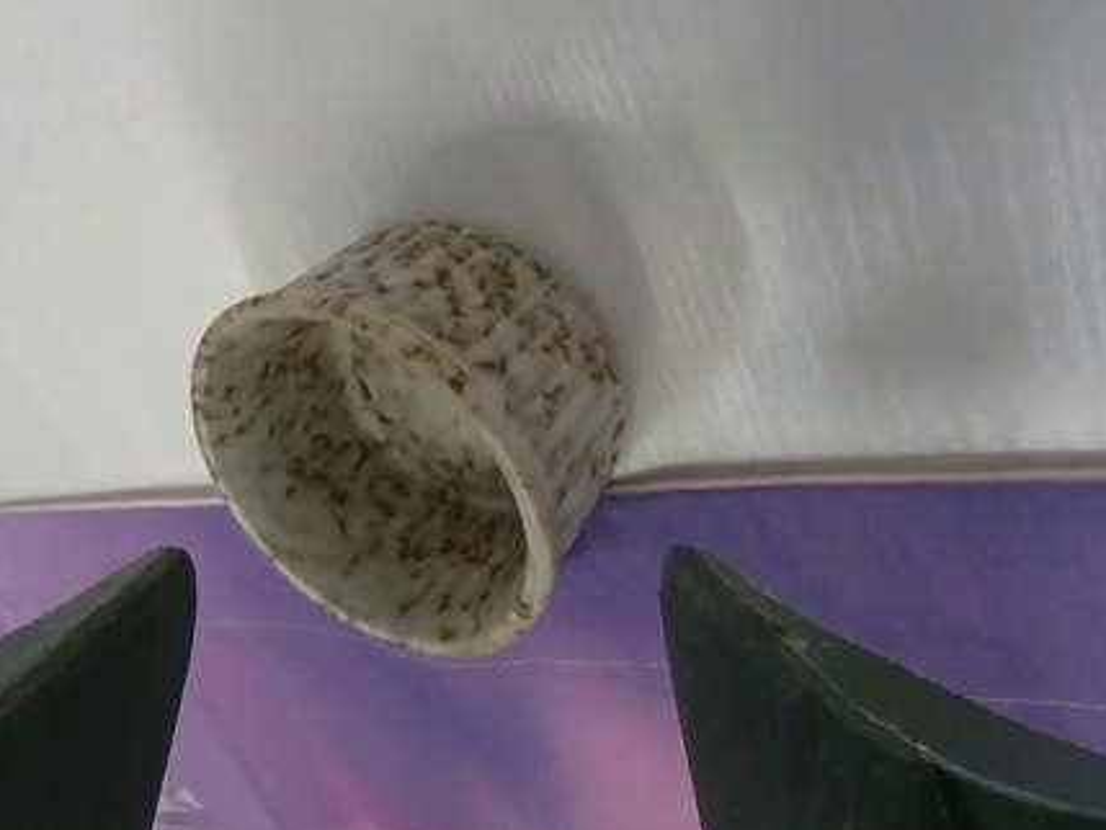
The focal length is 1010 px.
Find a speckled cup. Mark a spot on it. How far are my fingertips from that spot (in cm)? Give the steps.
Where the fingertips would meet: at (425, 555), depth ≈ 14.9 cm
Speckled cup: at (413, 436), depth ≈ 19.7 cm
Ahead = object depth - fingertip depth = 19.7 - 14.9 = 4.8 cm
Right of the fingertips ≈ -0.4 cm
Down from the fingertips ≈ -1.7 cm
Straight-line distance = sqrt(ahead^2 + right^2 + down^2) = sqrt(4.8^2 + (-0.4)^2 + (-1.7)^2) = 5.1 cm
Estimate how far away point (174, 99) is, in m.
0.19
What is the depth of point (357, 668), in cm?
27.2
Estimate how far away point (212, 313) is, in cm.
22.3
